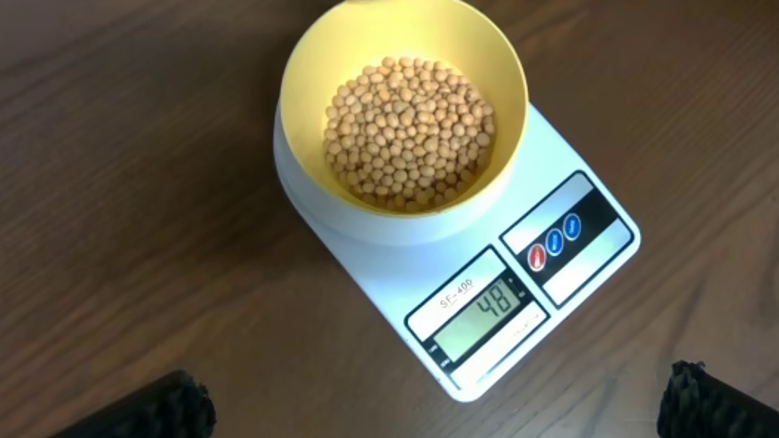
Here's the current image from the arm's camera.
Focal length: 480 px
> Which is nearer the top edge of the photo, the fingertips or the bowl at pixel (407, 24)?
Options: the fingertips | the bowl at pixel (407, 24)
the bowl at pixel (407, 24)
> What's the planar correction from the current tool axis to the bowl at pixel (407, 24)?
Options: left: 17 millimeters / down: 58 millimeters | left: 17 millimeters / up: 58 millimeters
left: 17 millimeters / up: 58 millimeters
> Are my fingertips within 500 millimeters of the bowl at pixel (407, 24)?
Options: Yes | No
Yes
